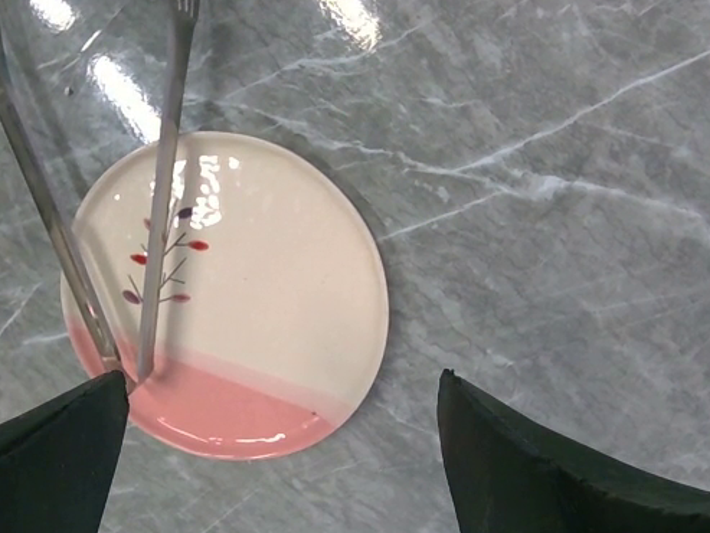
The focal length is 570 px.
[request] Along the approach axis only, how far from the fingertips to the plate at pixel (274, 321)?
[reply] About 140 mm, forward only.
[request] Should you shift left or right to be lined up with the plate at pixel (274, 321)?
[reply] Pretty sure it's left.
